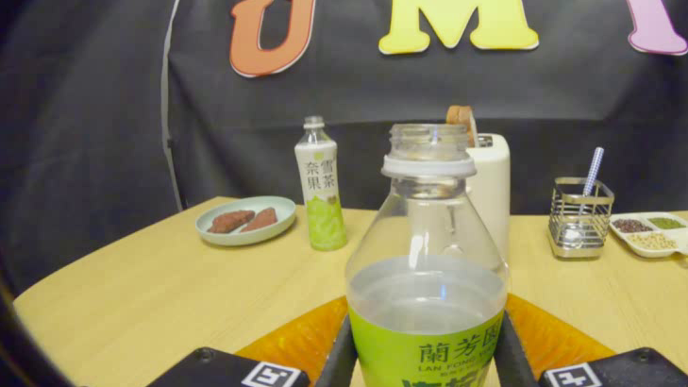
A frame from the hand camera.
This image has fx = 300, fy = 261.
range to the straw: 324mm
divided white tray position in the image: <661, 232>
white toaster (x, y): <492, 191>
